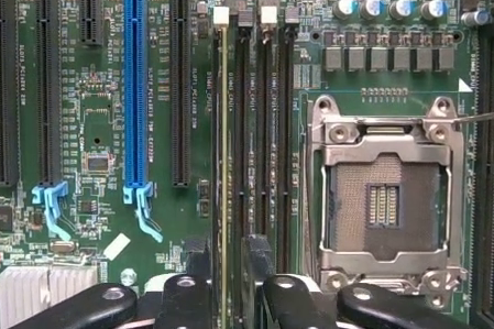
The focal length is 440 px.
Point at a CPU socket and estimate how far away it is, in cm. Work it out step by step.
Pixel: (387, 174)
Endpoints: (318, 203), (464, 199)
Size in pixels = √((464 − 318)² + (203 − 199)²) = 146 px
Actual size ≈ 7.1 cm
Distance = focal length × actual size ÷ size in pixels = 440 × 7.1 ÷ 146 = 21.4 cm
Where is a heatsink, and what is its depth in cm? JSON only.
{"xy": [29, 289], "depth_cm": 19.8}
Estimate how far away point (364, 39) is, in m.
0.20
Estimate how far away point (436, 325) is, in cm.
8.7
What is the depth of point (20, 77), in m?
0.20
